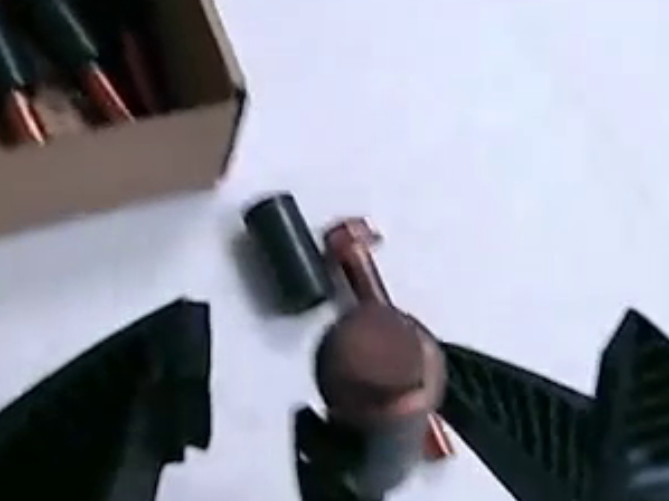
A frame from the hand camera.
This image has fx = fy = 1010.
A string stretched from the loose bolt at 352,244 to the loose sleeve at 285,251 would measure 2.1cm.
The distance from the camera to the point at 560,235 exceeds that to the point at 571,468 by 17.1cm.
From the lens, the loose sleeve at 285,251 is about 29.9cm away.
